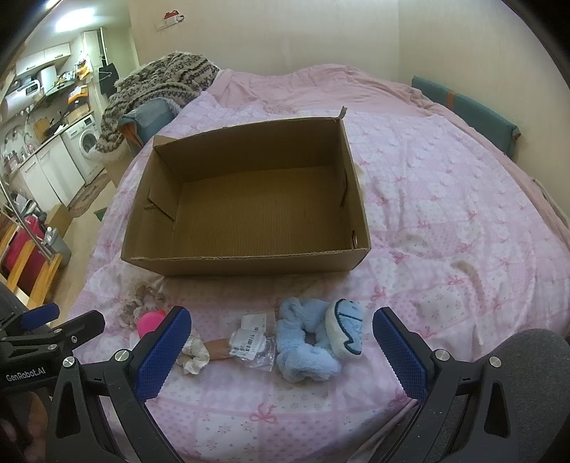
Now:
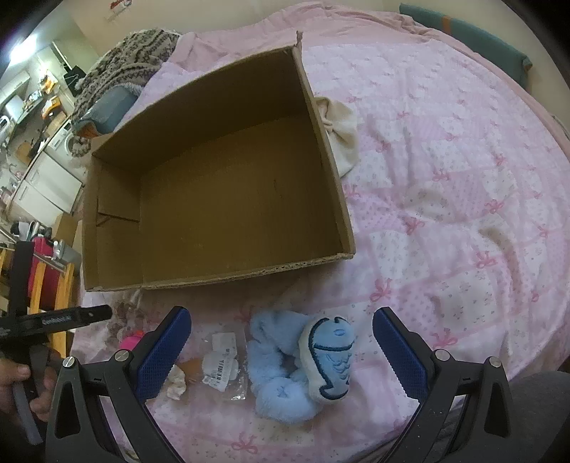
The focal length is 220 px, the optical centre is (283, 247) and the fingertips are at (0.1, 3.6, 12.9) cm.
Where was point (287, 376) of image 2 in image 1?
[312, 345]
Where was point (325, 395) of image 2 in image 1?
[348, 348]
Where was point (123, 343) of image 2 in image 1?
[139, 320]
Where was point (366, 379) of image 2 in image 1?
[370, 354]
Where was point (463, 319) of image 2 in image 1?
[440, 319]
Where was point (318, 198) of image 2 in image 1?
[335, 229]
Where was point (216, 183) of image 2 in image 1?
[256, 204]
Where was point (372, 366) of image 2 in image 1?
[374, 346]
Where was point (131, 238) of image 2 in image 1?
[166, 230]
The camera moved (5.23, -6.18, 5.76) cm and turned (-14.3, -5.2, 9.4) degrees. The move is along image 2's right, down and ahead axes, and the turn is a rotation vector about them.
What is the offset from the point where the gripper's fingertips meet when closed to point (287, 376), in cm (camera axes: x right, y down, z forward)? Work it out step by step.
Match in image 1: (312, 345)
Lens distortion: too large to triangulate
Estimated depth ≈ 14.7 cm
Right of the camera ≈ 0.3 cm
Down from the camera ≈ 9.9 cm
From the fingertips = (right, down, depth) - fingertips = (0.3, 9.9, 14.7) - (0.1, 3.6, 12.9) = (0.2, 6.3, 1.8) cm
Is that point where the fingertips would close? no
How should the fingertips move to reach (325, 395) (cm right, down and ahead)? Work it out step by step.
Match in image 1: (348, 348)
Lens distortion: too large to triangulate
Estimated depth ≈ 11.3 cm
Right of the camera ≈ 2.6 cm
Down from the camera ≈ 9.3 cm
From the fingertips = (right, down, depth) - fingertips = (2.6, 9.3, 11.3) - (0.1, 3.6, 12.9) = (2.5, 5.7, -1.6) cm
Is that point where the fingertips would close? no
